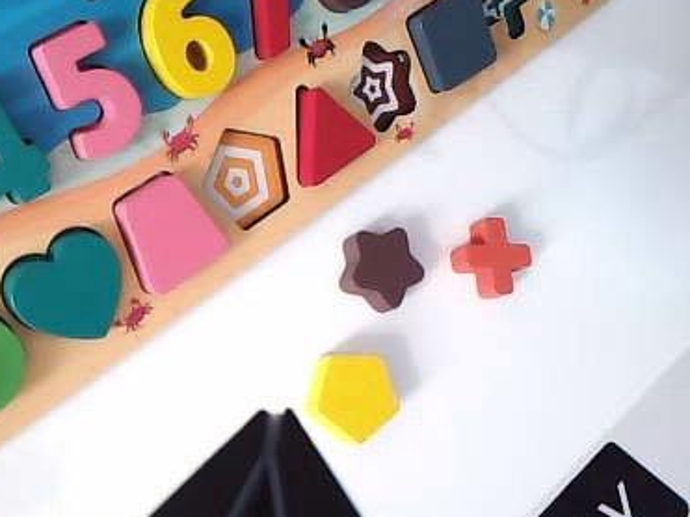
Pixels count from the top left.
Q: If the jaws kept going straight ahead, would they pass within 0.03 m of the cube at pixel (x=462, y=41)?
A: no
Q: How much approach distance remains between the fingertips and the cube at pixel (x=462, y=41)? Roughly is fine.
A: About 26 cm, forward only.
